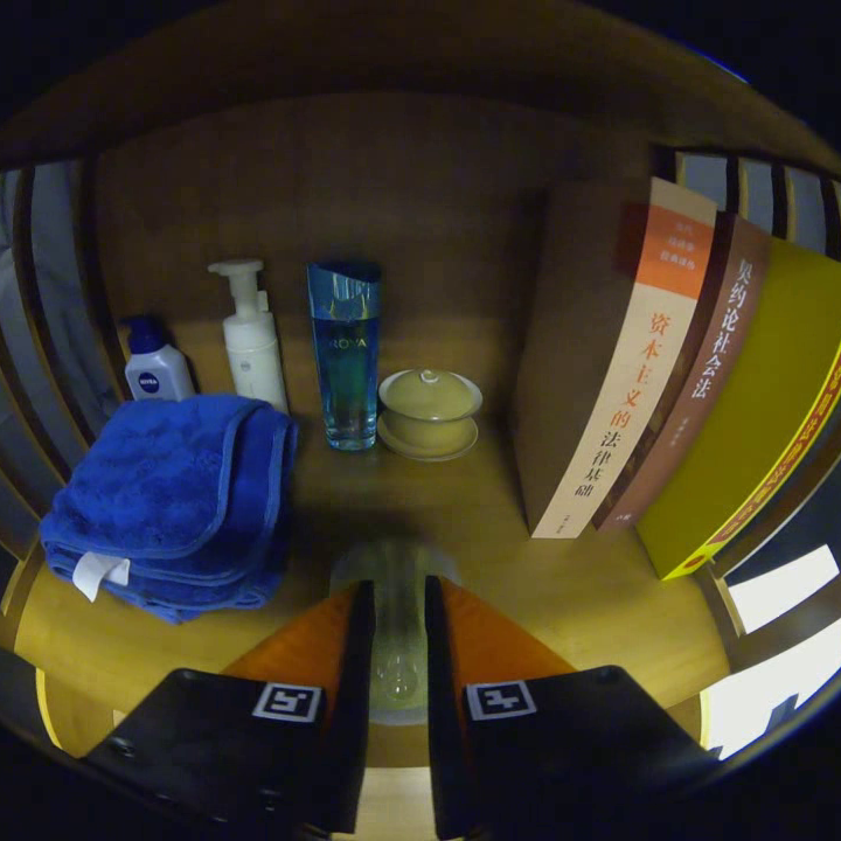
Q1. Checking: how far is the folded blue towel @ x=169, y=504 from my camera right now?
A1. approximately 19.1 centimeters

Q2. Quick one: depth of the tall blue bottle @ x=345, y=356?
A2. approximately 27.4 centimeters

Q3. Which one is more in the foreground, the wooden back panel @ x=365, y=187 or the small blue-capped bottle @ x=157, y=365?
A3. the wooden back panel

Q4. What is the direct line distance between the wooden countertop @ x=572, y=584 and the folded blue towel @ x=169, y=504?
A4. approximately 26.6 centimeters

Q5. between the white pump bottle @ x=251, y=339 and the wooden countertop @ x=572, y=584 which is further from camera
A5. the white pump bottle

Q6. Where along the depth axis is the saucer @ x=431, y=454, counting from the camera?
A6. approximately 31.7 centimeters

